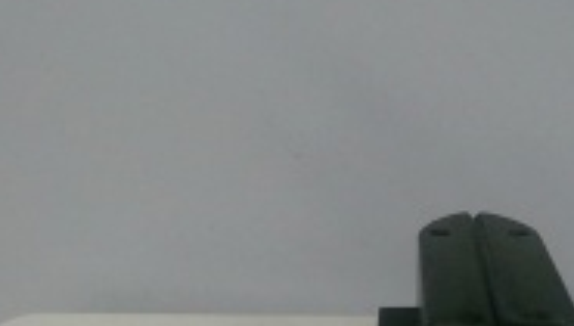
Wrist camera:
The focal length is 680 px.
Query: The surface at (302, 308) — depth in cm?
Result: 18.2 centimetres.
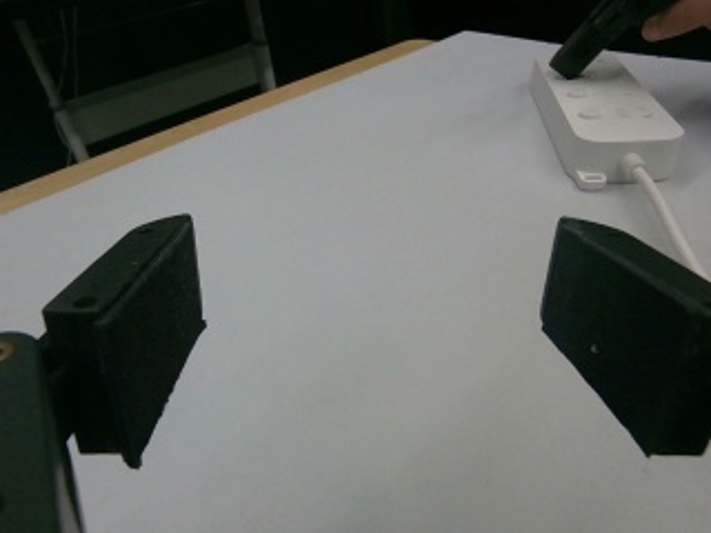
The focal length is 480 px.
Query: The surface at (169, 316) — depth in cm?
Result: 9.1 centimetres.
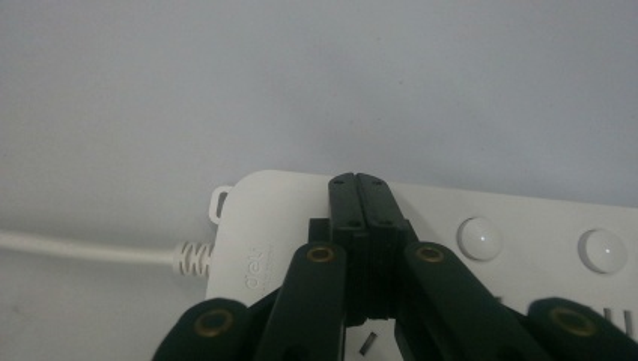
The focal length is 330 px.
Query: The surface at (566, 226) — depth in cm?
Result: 11.3 centimetres.
